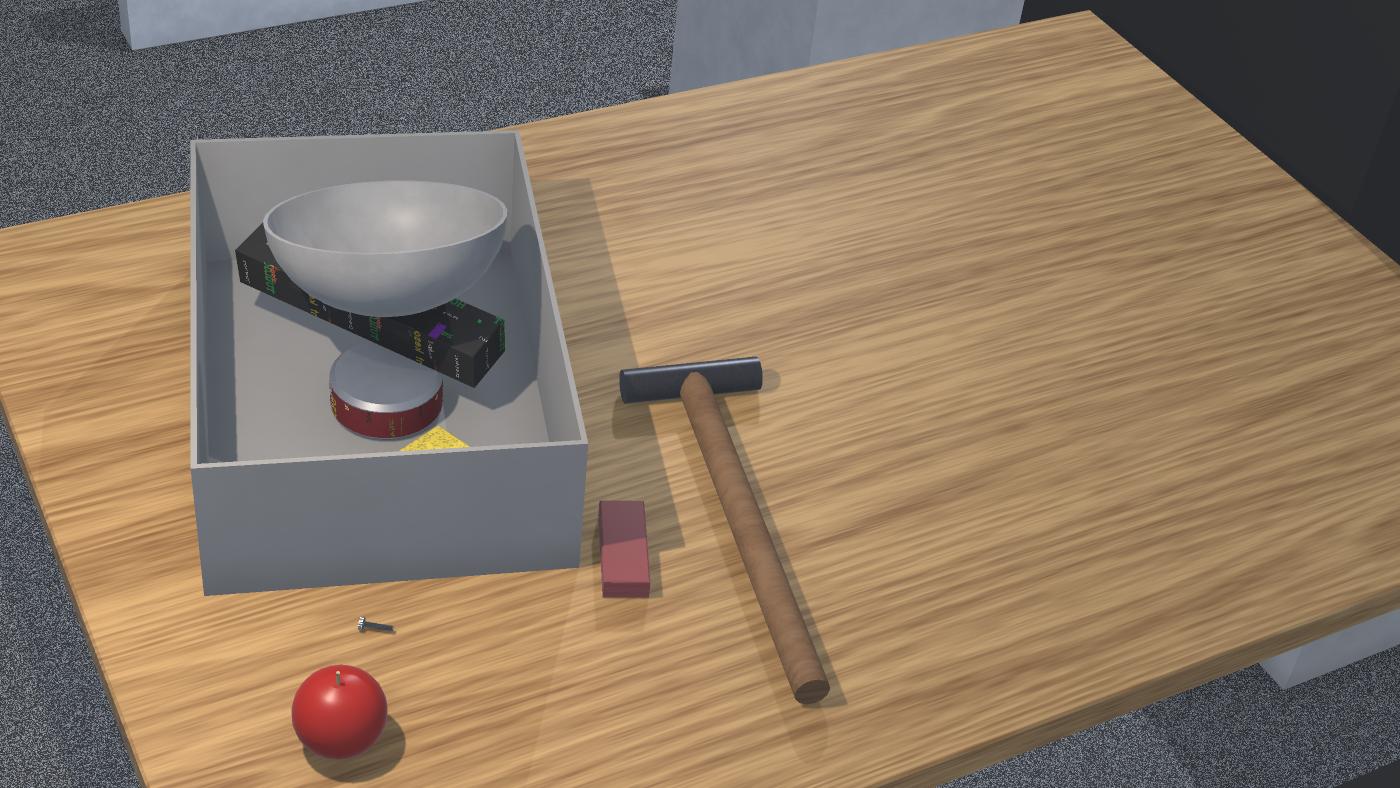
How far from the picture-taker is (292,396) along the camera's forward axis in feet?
4.925

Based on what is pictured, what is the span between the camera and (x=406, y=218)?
4.974ft

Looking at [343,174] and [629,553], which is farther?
[343,174]

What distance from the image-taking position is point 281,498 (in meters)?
1.297

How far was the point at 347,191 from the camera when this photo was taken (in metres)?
1.504

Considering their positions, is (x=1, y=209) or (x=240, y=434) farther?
(x=1, y=209)

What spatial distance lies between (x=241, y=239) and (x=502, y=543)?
0.413 m

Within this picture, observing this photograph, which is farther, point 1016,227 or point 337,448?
point 1016,227

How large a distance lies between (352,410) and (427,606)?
0.600 feet

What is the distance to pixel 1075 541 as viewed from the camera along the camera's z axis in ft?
4.803

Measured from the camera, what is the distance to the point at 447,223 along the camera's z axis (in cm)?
150.8

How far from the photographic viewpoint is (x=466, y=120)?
3117 mm

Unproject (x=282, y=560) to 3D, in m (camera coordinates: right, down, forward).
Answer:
(-0.285, 0.114, 1.335)

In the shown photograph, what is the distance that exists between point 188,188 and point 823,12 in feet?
3.214

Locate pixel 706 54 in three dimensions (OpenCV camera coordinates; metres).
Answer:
(0.010, -0.525, 3.027)

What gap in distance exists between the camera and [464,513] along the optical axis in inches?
52.71

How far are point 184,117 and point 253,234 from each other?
1.629m
